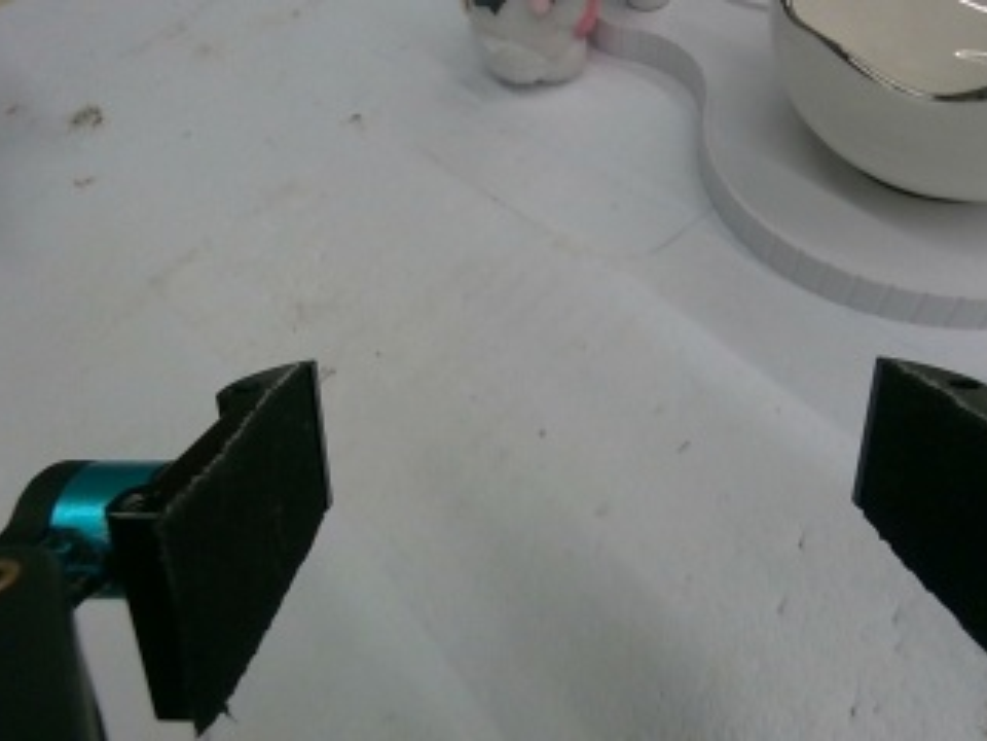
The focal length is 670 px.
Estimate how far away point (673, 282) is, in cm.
24.0
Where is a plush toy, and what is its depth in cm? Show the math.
Pixel: (532, 32)
Edge pixels: (482, 43), (587, 43)
Size in pixels = 587 - 482 = 105 px
Real size ≈ 4.7 cm
Depth = focal length * real size / size in pixels = 670 * 4.7 / 105 = 30.0 cm
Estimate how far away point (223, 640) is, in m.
0.07
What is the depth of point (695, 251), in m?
0.25
